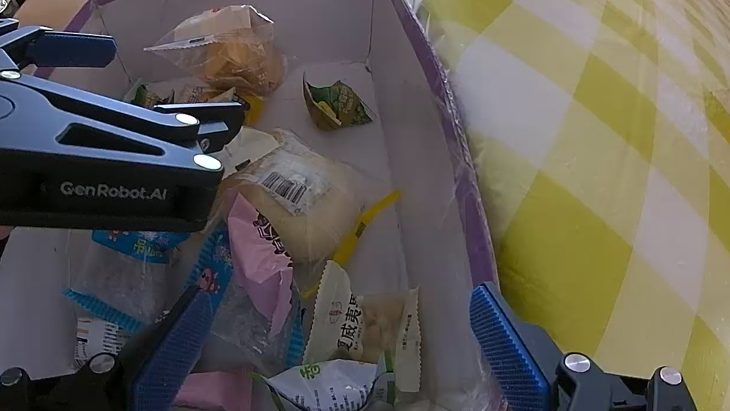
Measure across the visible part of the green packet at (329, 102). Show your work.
Physical size ≈ 4.3 cm
Endpoints: (306, 106), (359, 97)
Size in pixels = √((359 − 306)² + (106 − 97)²) = 54 px
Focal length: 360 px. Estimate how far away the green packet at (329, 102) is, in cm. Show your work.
Depth = focal length × physical size / size in pixels = 360 × 4.3 / 54 = 28.7 cm
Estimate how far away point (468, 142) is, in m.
0.15
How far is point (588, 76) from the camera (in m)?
0.16
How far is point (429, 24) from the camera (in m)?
0.19
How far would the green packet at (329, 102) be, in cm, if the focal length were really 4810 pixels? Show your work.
Depth = focal length × physical size / size in pixels = 4810 × 4.3 / 54 = 383.0 cm
